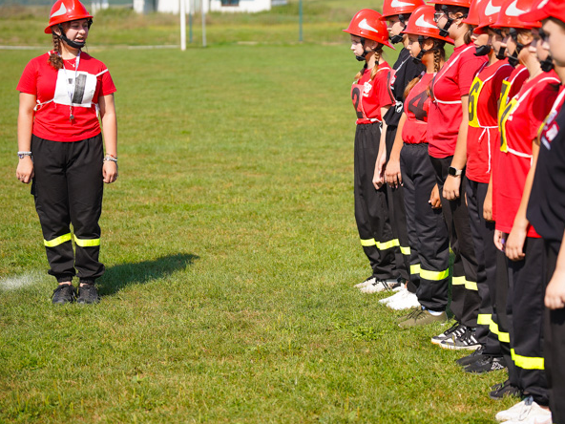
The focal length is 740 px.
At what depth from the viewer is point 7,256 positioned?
25.3 ft

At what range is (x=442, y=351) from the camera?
17.1 ft

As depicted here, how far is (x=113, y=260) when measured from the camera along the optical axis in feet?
25.1

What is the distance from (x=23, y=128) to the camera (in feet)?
20.1

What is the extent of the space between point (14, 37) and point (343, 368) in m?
36.9

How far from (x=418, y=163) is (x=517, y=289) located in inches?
75.4

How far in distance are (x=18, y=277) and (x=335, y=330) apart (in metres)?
3.22

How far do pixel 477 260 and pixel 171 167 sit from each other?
304 inches

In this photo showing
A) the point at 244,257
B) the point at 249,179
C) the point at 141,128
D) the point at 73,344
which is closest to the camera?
the point at 73,344

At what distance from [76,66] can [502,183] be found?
3.72 meters

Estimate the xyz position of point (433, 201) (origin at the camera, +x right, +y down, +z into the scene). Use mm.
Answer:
(1098, -79, 5356)

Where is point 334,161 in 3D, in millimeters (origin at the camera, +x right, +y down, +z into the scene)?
(856, -823, 12190)

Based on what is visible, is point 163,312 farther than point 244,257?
No

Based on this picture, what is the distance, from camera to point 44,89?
610 cm

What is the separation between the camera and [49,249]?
640 centimetres

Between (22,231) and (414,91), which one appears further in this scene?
(22,231)

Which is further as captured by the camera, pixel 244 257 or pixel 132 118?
pixel 132 118

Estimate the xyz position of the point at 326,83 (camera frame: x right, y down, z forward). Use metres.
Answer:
(1.35, -3.91, 22.55)

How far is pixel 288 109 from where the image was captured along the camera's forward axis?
17862mm

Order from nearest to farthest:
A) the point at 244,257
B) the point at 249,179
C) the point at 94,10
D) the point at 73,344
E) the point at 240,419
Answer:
1. the point at 240,419
2. the point at 73,344
3. the point at 244,257
4. the point at 249,179
5. the point at 94,10

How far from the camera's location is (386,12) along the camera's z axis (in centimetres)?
606

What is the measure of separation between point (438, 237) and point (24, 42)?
36.0 m

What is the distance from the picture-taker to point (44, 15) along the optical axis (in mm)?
41495
